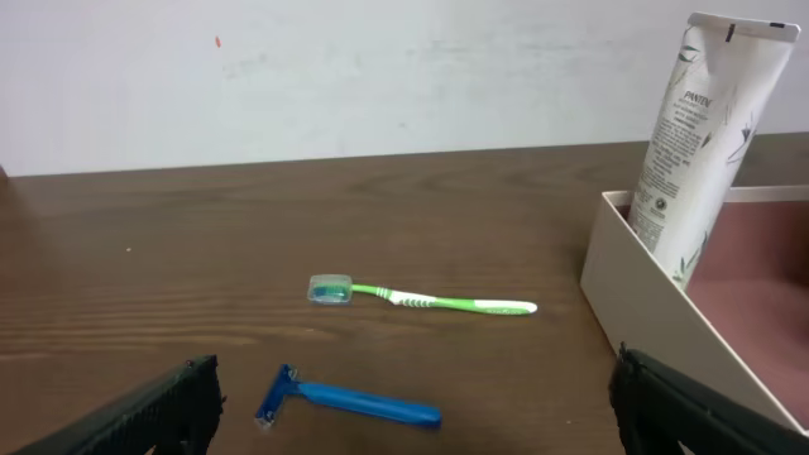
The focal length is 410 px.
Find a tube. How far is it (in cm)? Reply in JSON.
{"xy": [735, 49], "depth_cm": 21.2}
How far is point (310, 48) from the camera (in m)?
0.52
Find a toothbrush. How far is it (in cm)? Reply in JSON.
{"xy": [333, 288], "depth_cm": 34.6}
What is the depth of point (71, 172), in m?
0.59
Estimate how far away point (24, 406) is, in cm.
27.5
